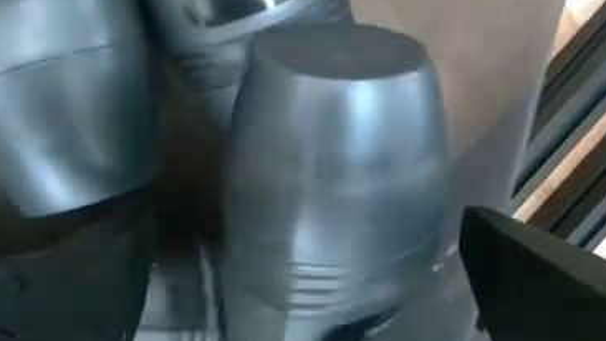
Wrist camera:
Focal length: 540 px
Query: What is the Euclidean distance from the gripper fingertips to the grey container seen at (333, 166)?
Result: 0.027 metres
